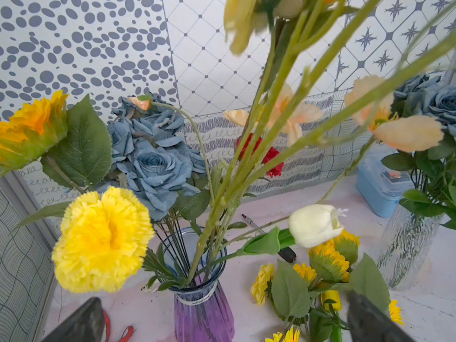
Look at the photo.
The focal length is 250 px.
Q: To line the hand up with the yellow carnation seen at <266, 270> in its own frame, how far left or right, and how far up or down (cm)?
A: The alignment correction needed for the yellow carnation seen at <266, 270> in the gripper frame is 8.1cm to the right and 30.1cm down.
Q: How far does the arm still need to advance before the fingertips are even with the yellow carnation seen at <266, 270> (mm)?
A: The yellow carnation seen at <266, 270> is 293mm ahead.
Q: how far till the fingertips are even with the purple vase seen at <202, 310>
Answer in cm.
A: 17.4cm from the fingertips.
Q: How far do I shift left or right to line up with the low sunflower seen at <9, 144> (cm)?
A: Roughly 17.1cm to the left.
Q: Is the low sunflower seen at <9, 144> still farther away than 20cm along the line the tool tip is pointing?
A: No.
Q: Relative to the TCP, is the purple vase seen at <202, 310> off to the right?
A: No.
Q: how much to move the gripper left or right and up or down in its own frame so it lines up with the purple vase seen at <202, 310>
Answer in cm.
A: In the gripper frame, pointing the fingers straight at the purple vase seen at <202, 310> calls for a shift of 3.4cm to the left and 24.6cm down.
